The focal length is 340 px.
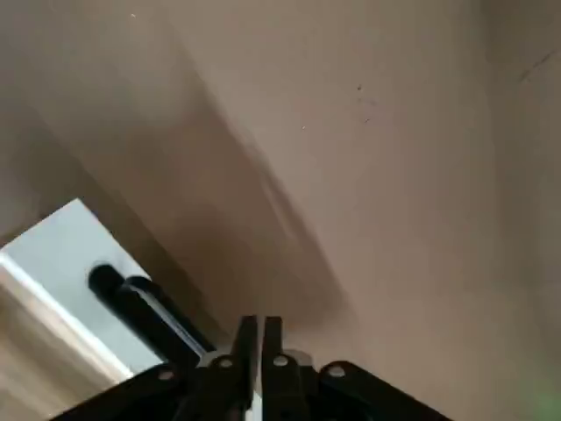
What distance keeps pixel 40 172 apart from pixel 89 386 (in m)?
0.25

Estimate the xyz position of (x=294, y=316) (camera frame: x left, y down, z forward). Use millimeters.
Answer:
(-16, 134, 436)

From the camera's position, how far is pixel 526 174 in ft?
0.95

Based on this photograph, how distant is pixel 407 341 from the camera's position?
1.376 feet

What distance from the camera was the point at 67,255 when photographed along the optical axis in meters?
0.27

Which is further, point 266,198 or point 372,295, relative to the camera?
point 372,295

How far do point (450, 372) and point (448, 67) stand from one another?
1.220 feet

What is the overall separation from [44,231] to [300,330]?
0.31 metres

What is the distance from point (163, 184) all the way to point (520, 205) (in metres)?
0.35

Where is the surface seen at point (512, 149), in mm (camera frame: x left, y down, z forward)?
(-192, -52, 280)

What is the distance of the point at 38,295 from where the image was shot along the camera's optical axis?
0.808 feet

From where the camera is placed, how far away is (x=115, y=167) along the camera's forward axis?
14.66 inches

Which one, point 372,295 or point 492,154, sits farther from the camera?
point 372,295

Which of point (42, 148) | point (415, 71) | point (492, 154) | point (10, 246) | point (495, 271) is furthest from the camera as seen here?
point (42, 148)

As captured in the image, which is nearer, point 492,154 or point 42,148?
point 492,154

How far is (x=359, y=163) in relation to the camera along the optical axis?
0.31m

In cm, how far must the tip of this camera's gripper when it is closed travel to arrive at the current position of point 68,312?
17.8

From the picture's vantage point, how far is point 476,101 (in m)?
0.27

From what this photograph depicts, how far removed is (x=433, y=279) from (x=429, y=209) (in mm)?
88

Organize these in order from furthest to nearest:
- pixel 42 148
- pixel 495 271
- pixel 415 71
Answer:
pixel 42 148 > pixel 495 271 > pixel 415 71

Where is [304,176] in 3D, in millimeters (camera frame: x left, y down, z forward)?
(-22, -34, 332)

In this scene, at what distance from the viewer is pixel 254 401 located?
0.24 metres

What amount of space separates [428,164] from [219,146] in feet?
0.64

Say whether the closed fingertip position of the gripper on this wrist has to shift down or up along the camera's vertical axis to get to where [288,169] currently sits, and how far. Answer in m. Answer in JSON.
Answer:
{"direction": "up", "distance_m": 0.096}

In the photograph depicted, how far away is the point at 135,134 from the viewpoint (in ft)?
1.13

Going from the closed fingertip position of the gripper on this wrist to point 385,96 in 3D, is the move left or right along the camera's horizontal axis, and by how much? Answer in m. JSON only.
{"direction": "right", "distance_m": 0.094}

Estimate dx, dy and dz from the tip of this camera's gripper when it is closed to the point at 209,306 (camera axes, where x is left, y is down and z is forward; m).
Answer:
(0.090, 0.074, 0.305)
